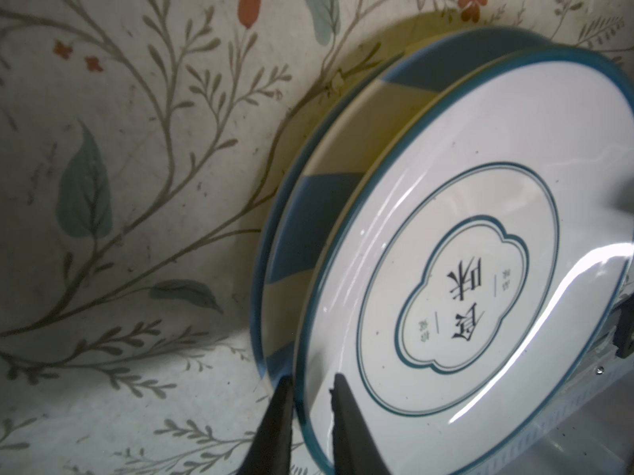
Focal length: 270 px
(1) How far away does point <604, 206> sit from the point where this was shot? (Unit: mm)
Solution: 139mm.
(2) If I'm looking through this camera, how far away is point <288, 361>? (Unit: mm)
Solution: 101mm, roughly.
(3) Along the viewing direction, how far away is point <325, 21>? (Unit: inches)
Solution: Roughly 3.6in.
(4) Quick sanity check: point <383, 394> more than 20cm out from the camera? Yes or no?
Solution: no
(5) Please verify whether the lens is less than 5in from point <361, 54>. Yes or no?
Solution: yes
